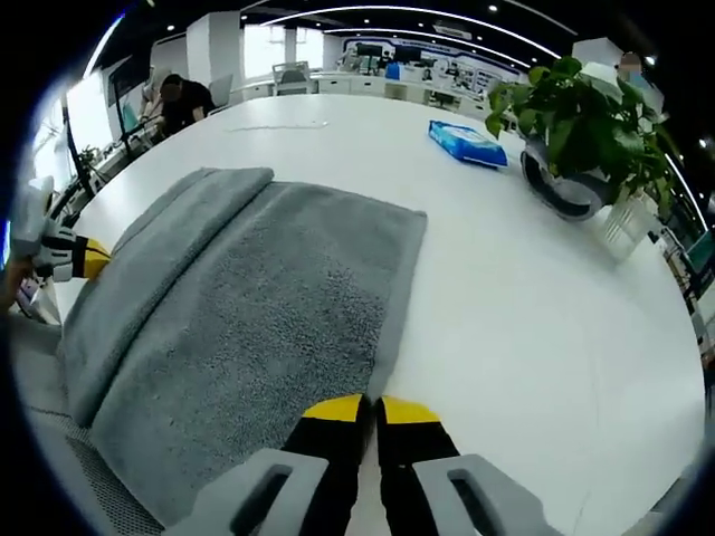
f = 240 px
From the lens, the surface at 175,266 is about fifteen centimetres away.
In this image, the depth of the surface at 228,371 is roughly eleven centimetres.
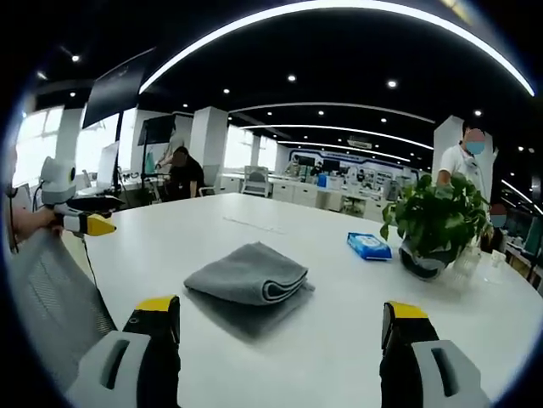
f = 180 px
From the lens, the surface at 244,291 is about twenty-three centimetres away.
In this image, the depth of the surface at 183,332 is roughly nineteen centimetres.
